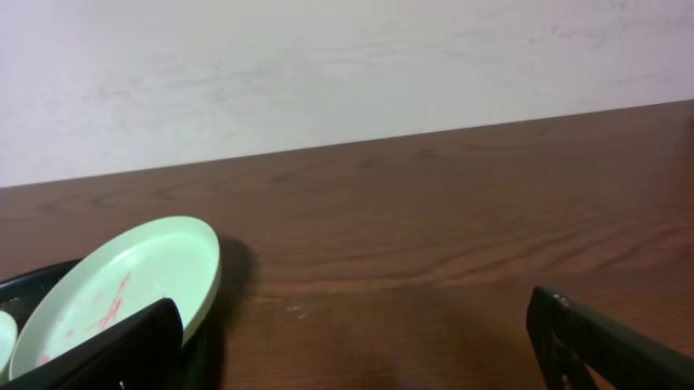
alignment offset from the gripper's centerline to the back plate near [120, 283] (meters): left: 0.223; down: 0.154
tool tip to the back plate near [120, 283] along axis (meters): 0.205
